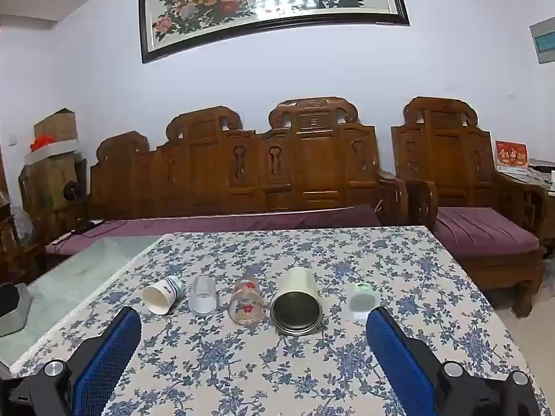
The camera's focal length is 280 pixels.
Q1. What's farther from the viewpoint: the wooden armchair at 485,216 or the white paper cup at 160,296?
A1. the wooden armchair

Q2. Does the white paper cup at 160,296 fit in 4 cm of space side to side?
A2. no

